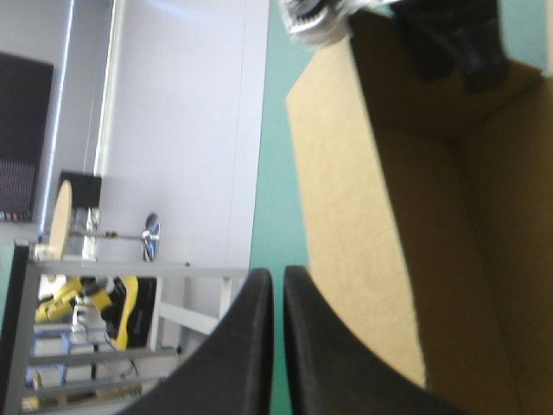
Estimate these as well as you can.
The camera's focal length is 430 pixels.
Operator: What's the range from the camera to the point at x=498, y=365? Tell me briefly.
Robot: Seen from the camera, the point at x=498, y=365 lies at a depth of 0.34 m.
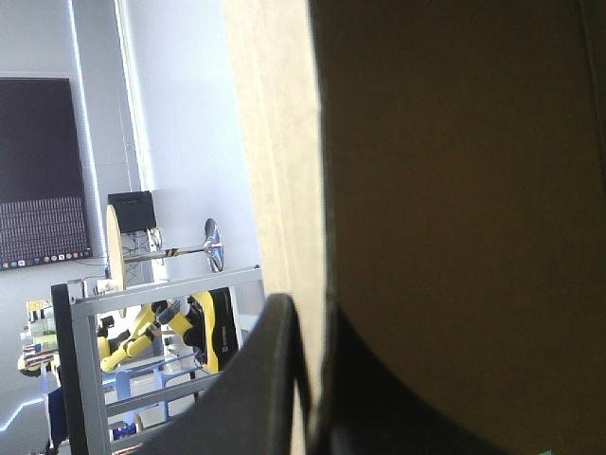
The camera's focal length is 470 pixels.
Operator: What's the range from the camera to the point at x=44, y=174? Tell me briefly.
Robot: Seen from the camera, the point at x=44, y=174 lies at a depth of 3.54 m.
